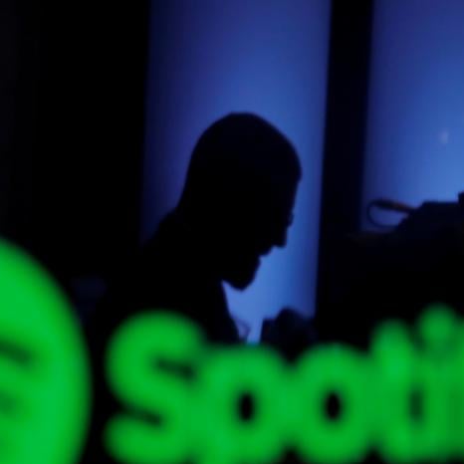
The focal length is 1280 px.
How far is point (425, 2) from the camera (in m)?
2.226
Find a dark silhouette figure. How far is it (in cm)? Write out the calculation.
Pixel: (217, 225)
Opposite edges: (167, 309), (275, 129)
Size in pixels = sqrt((275 - 167)^2 + (309 - 129)^2) = 210 px
True size ≈ 30.0 cm
Distance from the camera = focal length * true size / size in pixels = 1280 * 30.0 / 210 = 182.9 cm
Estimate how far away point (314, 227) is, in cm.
195.8
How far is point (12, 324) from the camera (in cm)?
178.7
